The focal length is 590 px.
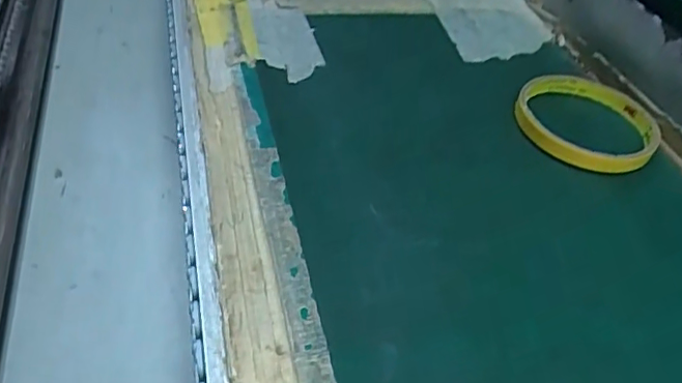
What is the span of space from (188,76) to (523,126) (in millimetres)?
203

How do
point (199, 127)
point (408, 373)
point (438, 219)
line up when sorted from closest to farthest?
point (408, 373)
point (438, 219)
point (199, 127)

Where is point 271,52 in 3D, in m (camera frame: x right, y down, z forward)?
(-0.044, -0.088, 0.369)

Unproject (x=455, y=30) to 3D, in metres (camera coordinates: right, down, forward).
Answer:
(0.082, -0.116, 0.423)

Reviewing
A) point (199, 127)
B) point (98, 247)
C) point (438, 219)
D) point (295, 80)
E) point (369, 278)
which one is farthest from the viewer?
point (98, 247)

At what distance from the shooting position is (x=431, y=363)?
0.769 ft

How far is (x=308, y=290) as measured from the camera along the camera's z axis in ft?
0.821

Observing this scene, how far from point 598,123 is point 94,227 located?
354mm

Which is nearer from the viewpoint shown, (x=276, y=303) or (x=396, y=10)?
(x=276, y=303)

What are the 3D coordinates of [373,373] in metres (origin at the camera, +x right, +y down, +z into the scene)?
(0.012, 0.070, 0.226)

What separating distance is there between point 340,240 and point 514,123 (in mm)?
144

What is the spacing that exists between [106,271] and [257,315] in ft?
0.654

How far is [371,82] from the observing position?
361mm

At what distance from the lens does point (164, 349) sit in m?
0.357

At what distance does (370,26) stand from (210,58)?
0.389 ft

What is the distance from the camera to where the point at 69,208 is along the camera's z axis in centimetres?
43.4

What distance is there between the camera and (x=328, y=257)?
0.873ft

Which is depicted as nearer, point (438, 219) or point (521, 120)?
point (438, 219)

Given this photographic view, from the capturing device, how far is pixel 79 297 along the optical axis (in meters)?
0.379

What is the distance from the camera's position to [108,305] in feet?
1.244

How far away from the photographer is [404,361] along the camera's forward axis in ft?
0.762

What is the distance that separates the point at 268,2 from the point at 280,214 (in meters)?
0.205
